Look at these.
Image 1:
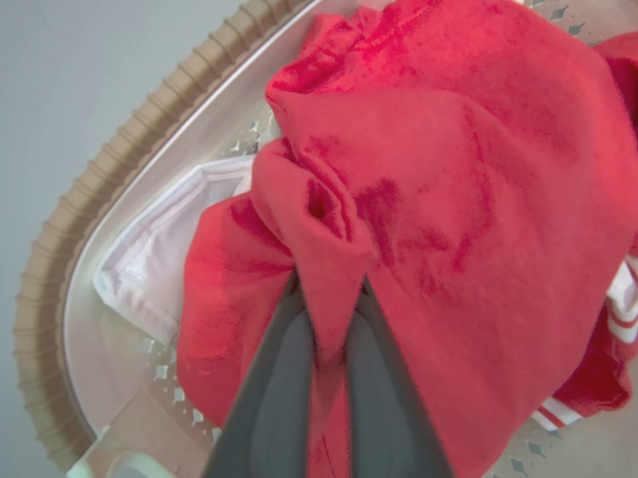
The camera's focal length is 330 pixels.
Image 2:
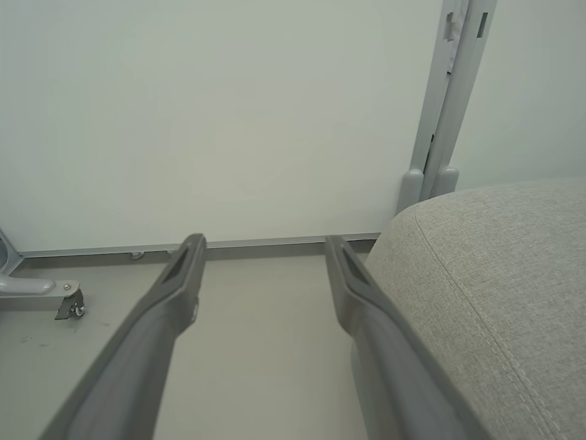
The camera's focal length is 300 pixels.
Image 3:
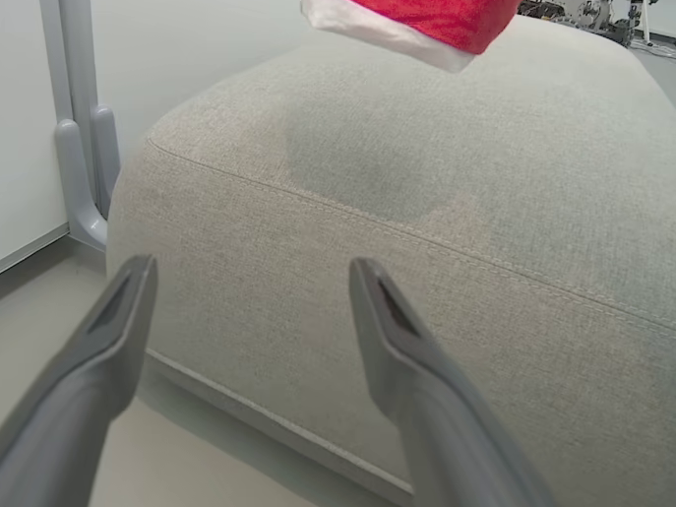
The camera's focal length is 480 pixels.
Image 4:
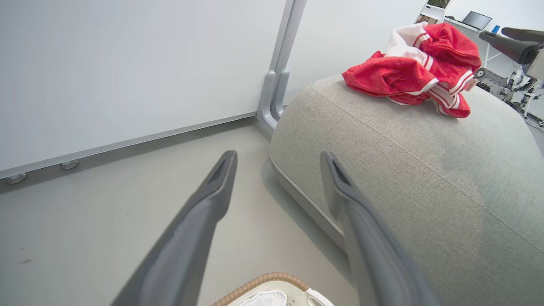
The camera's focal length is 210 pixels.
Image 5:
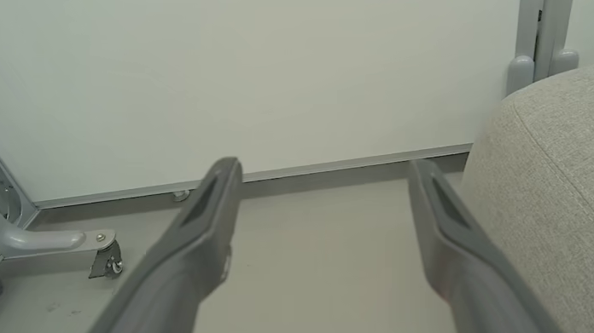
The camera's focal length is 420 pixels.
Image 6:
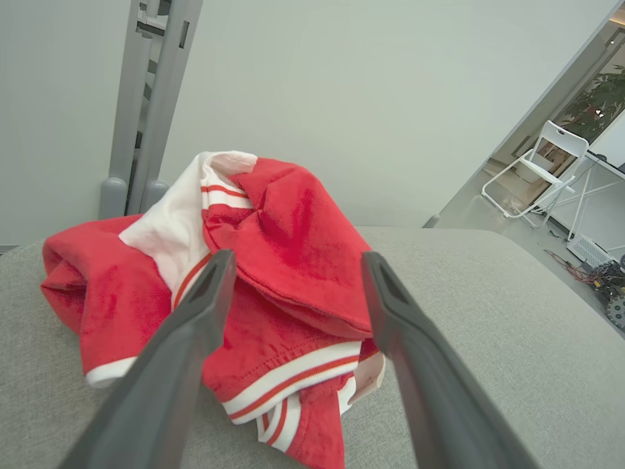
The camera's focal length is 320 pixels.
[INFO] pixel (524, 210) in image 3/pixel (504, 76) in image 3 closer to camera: pixel (524, 210) in image 3
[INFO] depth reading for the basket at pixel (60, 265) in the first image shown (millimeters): 100
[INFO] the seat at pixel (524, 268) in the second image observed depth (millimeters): 263
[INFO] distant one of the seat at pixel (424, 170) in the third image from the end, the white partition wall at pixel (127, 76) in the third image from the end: white partition wall
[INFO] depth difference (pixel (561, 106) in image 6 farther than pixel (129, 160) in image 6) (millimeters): 3161
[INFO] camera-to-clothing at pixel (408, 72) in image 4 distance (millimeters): 368
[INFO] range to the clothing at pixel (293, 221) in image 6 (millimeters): 177
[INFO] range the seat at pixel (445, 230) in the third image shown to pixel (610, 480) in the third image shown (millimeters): 200
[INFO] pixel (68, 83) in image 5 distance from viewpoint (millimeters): 715
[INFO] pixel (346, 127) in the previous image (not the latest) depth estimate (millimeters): 752
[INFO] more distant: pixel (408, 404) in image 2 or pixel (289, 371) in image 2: pixel (289, 371) in image 2
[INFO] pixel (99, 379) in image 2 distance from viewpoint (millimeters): 56
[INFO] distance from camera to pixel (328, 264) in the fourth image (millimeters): 505
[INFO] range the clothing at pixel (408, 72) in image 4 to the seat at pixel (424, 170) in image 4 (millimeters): 177
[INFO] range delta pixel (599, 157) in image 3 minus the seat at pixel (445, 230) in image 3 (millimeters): 92
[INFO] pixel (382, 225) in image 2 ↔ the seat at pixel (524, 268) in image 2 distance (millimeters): 462
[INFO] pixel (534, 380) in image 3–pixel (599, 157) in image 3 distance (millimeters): 215
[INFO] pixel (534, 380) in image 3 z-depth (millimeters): 348
